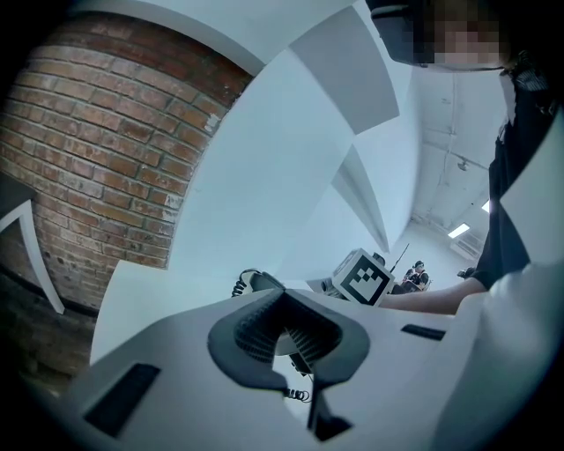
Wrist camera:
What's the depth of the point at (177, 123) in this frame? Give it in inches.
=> Its depth is about 8.1 inches.
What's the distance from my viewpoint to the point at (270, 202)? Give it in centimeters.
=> The depth is 41.1 centimeters.
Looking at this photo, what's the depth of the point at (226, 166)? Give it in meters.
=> Looks like 0.299 meters.
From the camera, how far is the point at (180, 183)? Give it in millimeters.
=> 265 millimeters from the camera.
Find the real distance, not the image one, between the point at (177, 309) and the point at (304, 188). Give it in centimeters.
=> 52.6 centimeters or so.
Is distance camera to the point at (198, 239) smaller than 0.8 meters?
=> yes
